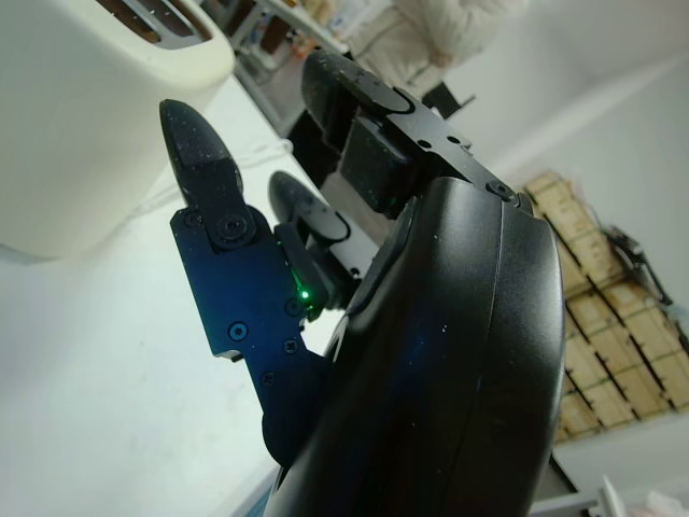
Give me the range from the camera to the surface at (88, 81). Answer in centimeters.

13.1

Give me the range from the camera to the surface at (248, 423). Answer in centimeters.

26.5

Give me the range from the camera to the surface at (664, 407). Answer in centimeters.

270.1

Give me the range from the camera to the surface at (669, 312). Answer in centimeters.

272.8

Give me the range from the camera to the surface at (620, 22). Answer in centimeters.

276.2

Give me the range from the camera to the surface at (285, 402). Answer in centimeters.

6.9

